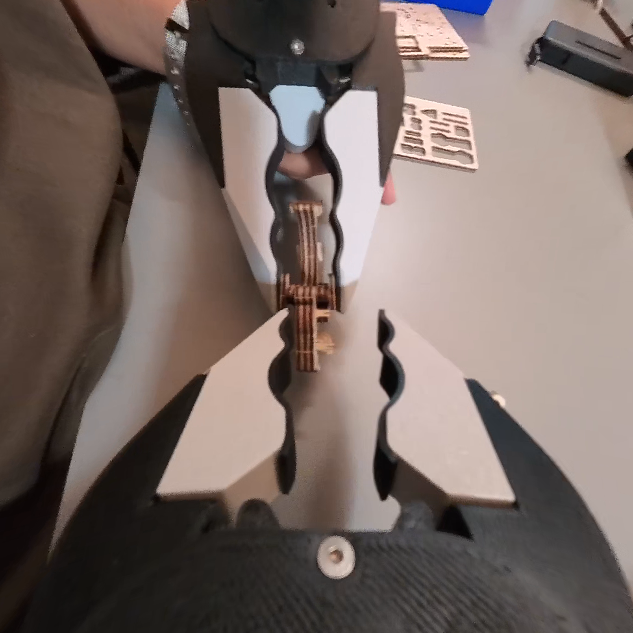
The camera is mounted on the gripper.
i need the depth for the spot at column 587, row 31
Report lengths in cm. Round it. Reply in plain English. 45 cm.
What's the depth of the spot at column 296, row 40 in this frame (cm)? Round it. Reply in plain English. About 14 cm.
how far is the spot at column 304, row 490 from the spot at column 477, row 344 in real life
Report lengths in cm. Round it. Reply in plain English. Approximately 15 cm.
From this vantage point, how far off is the spot at column 41, row 201 (cm)? Round it. Reply in plain English. 17 cm.
What's the z-distance of the spot at column 439, row 199 from the camera (cm)? Round it. Reply in plain English. Roughly 27 cm.
The spot at column 477, row 344 is how far from the camera (cm)? Round it. Reply in plain English. That's 21 cm.
